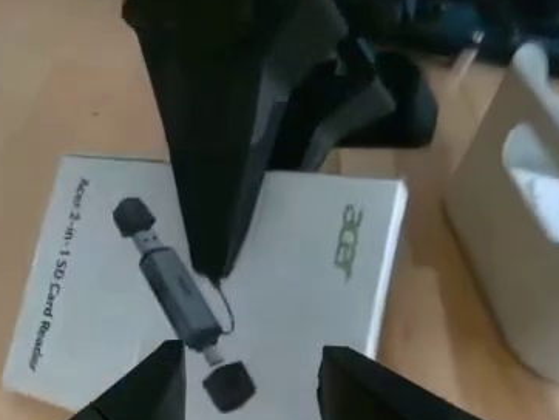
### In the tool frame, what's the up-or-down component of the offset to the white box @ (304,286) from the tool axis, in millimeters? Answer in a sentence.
The white box is 8 millimeters up.

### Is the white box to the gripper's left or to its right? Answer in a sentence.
Pretty sure it's right.

